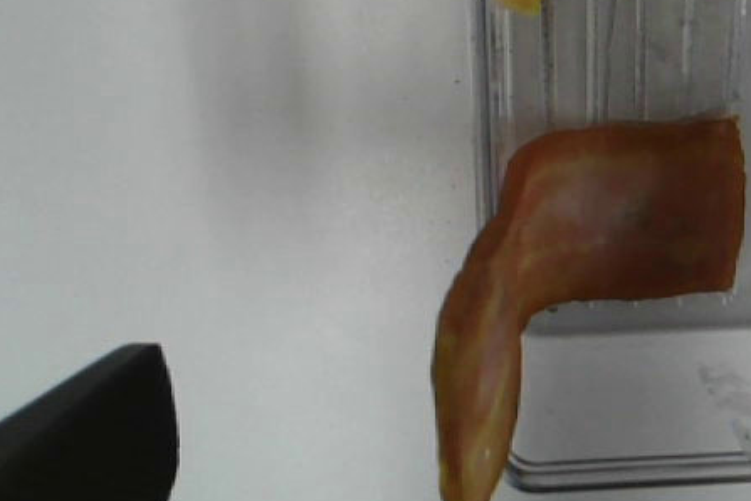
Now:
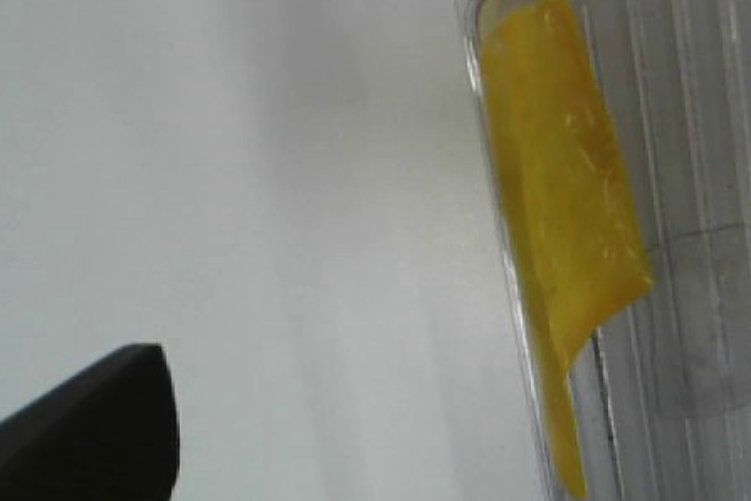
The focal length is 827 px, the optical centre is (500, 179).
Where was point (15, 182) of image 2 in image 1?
out of view
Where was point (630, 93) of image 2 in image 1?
out of view
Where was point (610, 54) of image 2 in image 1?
out of view
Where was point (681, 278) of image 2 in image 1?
out of view
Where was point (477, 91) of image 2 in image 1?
out of view
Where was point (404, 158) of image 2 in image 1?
out of view
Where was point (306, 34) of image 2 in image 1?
out of view
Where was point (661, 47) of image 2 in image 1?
out of view
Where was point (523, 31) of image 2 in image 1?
out of view
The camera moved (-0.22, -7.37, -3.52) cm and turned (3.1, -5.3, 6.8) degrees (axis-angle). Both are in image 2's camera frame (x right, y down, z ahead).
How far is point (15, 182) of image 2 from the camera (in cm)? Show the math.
Match in image 1: out of view, so can't triangulate
Estimated depth ≈ 21.7 cm
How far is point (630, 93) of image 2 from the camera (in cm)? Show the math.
Match in image 1: out of view, so can't triangulate
Estimated depth ≈ 20.9 cm
